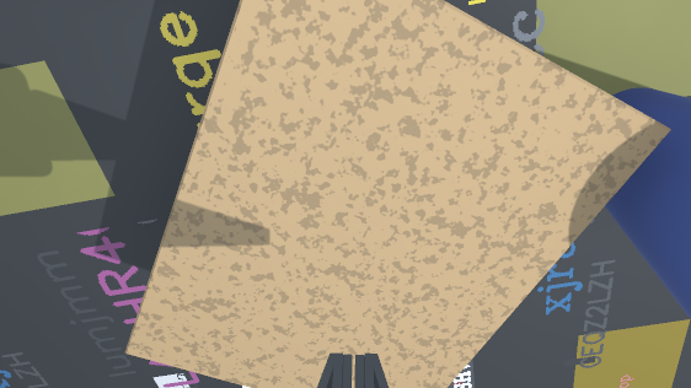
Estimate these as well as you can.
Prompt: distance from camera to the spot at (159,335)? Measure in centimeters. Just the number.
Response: 17.0

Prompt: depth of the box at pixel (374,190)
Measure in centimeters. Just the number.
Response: 14.0

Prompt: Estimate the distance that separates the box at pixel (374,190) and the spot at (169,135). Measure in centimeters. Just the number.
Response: 11.4

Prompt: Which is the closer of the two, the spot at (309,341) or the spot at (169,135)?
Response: spot at (309,341)

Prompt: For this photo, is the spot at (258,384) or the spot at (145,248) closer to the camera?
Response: spot at (258,384)

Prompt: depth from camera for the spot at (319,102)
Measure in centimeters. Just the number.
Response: 12.6

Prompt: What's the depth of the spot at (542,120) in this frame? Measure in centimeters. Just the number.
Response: 12.9

